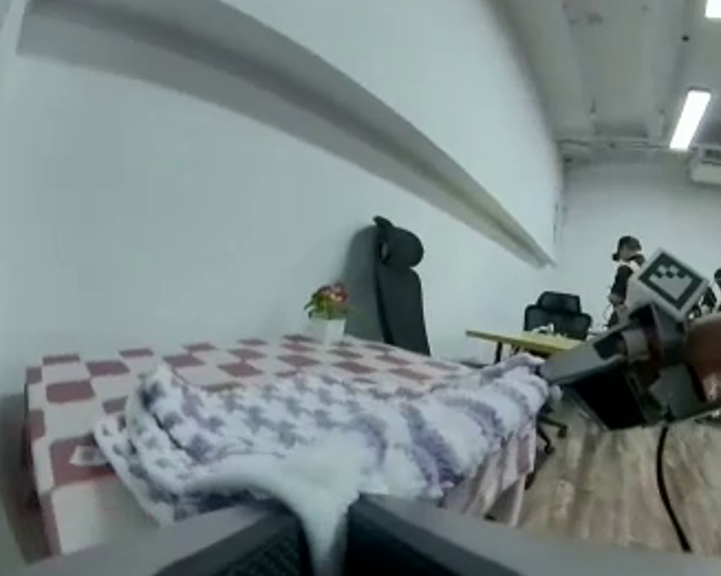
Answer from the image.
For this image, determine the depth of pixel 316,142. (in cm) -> 98.9
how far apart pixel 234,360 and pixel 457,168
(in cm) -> 133.0
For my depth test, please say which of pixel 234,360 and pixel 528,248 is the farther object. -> pixel 528,248
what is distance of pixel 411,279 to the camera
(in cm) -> 135.1
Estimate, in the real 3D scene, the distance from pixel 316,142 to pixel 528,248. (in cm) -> 293.0
